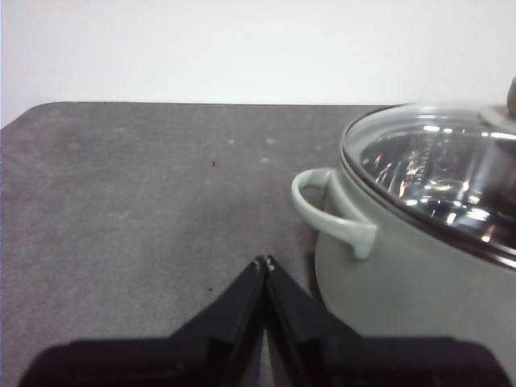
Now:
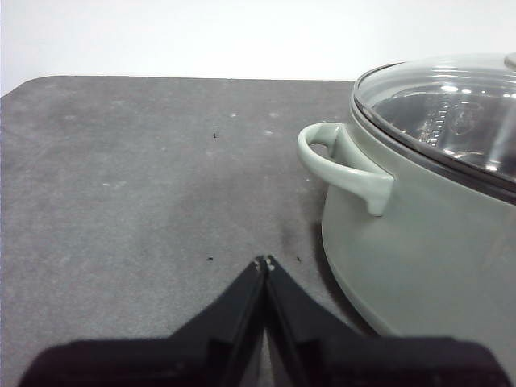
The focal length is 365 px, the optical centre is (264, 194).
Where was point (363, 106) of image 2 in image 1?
[350, 159]
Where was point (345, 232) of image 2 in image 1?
[335, 269]
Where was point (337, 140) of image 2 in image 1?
[327, 185]
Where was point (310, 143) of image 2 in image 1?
[302, 188]
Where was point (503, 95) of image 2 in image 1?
[482, 134]
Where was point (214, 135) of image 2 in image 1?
[213, 163]
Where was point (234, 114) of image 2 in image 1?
[232, 141]
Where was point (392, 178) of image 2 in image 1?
[375, 227]
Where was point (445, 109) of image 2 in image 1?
[429, 146]
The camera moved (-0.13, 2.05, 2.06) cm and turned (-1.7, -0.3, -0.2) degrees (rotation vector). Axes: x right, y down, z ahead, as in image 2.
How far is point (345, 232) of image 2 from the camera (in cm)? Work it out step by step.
Match in image 1: (335, 269)
Lens distortion: small
Without the rotation = (335, 269) rotated by (1.7, 0.3, 0.2) degrees = (336, 258)
Disparity in y = 258 − 232 = 26 px
Pixels from centre = 258 − 194 = 64 px
Depth = (focal length × move down − pixels from centre × move ahead) ÷ disparity = (365 × 2.05 − 64 × 2.06) ÷ 26 = (748.25 − 131.84) ÷ 26 = 616.41 ÷ 26 = 23.7 cm
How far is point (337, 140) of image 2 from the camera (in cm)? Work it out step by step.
Match in image 1: (327, 185)
Lens distortion: small
Without the rotation = (327, 185) rotated by (1.7, 0.3, 0.2) degrees = (329, 174)
Disparity in y = 174 − 140 = 34 px
Pixels from centre = 174 − 194 = -20 px
Depth = (focal length × move down − pixels from centre × move ahead) ÷ disparity = (365 × 2.05 − (-20) × 2.06) ÷ 34 = (748.25 − (-41.2)) ÷ 34 = 789.45 ÷ 34 = 23.2 cm
